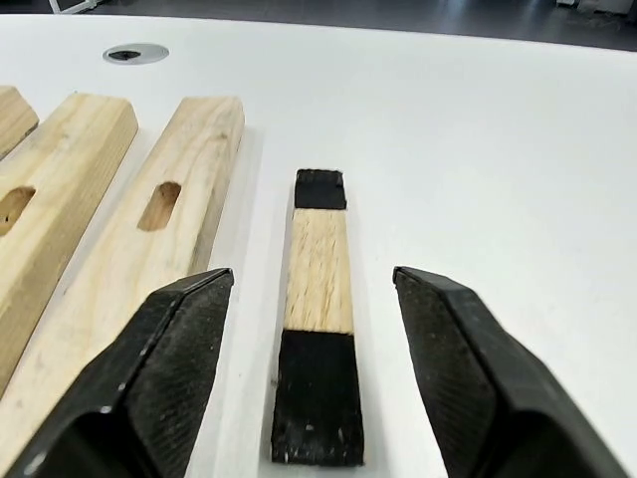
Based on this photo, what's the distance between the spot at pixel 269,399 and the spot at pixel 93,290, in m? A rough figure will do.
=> around 0.07m
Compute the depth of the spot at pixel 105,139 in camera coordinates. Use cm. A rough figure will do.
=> around 16cm
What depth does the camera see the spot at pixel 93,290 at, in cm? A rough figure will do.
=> around 11cm
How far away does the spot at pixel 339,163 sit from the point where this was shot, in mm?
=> around 182mm
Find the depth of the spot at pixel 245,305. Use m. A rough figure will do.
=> around 0.12m
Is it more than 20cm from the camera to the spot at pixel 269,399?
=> nope
